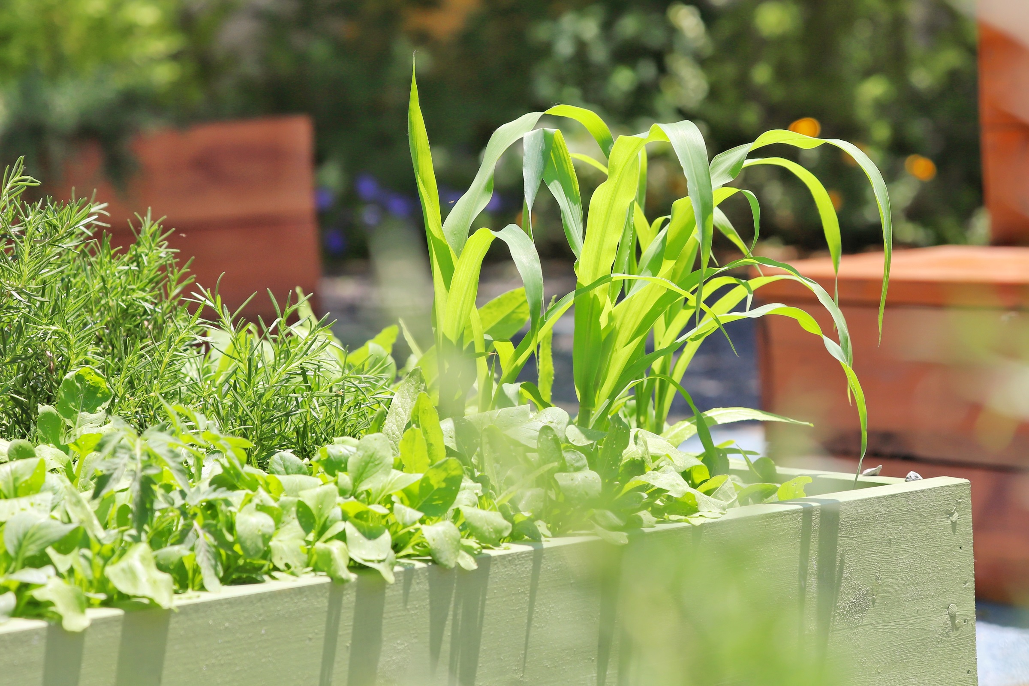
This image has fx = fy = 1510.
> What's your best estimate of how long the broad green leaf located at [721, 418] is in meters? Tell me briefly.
Estimated 0.17 m.
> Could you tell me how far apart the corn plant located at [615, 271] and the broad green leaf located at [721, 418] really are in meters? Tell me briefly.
~0.21 m
